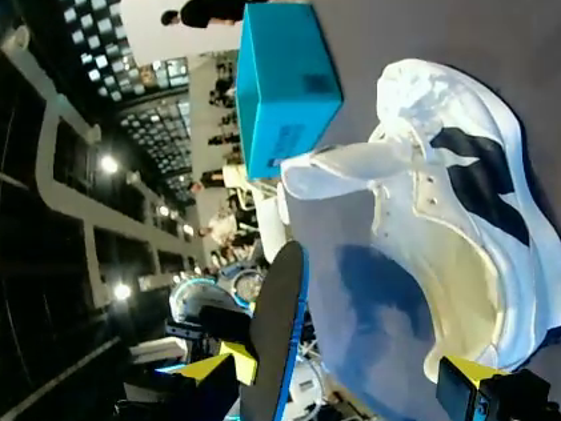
Which of the spot at (405, 365) and the spot at (504, 272) is at the front, depth-wise? -> spot at (504, 272)
Compute the depth difference, the spot at (216, 69) minus the spot at (317, 29). (Unit: m) Just the number. -> 5.917
What depth would a depth sensor at the camera report for the spot at (264, 28) (m)? Just the number. -> 0.468
Pick the farther one: the spot at (539, 293) or the spot at (323, 395). -> spot at (323, 395)
